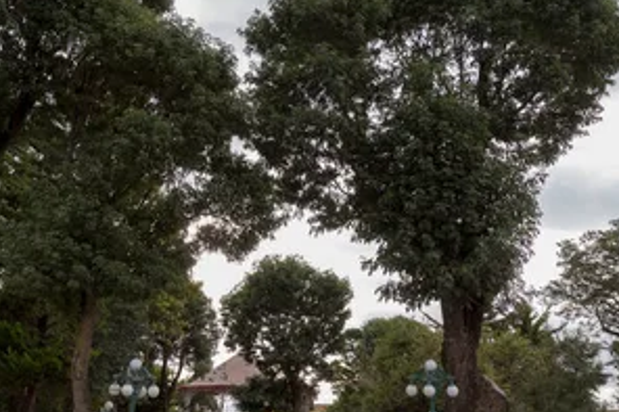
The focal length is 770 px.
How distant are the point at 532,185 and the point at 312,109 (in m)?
6.27

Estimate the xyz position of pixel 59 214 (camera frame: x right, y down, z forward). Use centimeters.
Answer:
(-617, 21, 1865)

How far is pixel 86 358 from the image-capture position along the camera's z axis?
20057mm

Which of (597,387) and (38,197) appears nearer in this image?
(38,197)

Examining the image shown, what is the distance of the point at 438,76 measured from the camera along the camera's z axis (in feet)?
65.9

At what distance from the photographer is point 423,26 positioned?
71.0ft

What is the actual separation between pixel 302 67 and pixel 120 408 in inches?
1194

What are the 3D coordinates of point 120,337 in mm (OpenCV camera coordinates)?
(-7788, 5409, 31301)

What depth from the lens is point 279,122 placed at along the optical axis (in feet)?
67.2

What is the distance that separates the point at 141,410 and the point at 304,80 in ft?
109

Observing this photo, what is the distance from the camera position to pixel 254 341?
50628 mm

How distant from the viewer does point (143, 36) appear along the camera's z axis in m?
18.6

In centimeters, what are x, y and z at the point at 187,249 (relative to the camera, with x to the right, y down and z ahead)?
(-354, 126, 2205)

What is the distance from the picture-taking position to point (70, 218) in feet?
61.9

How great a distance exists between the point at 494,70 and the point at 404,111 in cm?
361

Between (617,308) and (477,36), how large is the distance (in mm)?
20952

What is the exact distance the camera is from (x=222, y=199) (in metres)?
20.9

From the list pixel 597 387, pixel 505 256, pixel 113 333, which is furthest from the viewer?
pixel 597 387

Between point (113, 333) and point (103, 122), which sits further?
point (113, 333)

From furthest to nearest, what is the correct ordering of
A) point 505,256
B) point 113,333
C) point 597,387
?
point 597,387 → point 113,333 → point 505,256

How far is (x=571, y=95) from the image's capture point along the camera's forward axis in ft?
71.7

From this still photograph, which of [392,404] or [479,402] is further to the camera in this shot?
[392,404]

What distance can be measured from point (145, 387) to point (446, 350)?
800 cm
